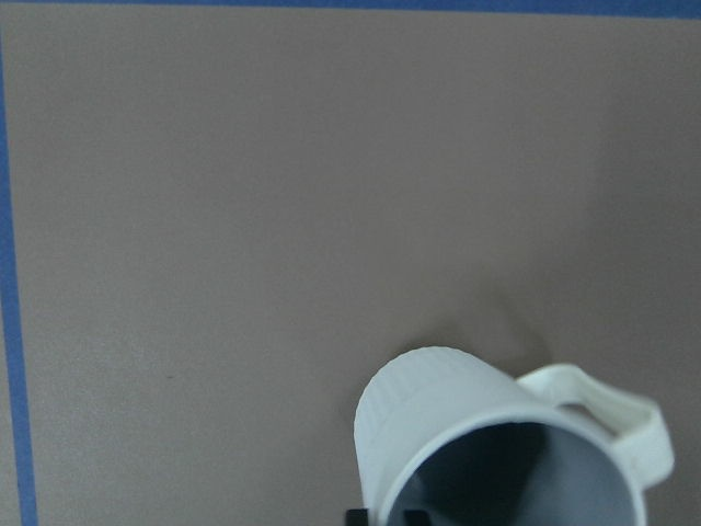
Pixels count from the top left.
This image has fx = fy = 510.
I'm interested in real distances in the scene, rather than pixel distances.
The estimated distance from point (14, 33) to point (552, 166) is 253 mm.
The estimated distance from point (449, 413) to point (677, 253) is 139 mm.
The estimated distance from point (7, 288) to point (137, 32) is 144 mm.
Looking through the camera, point (14, 33) is about 234 mm away.
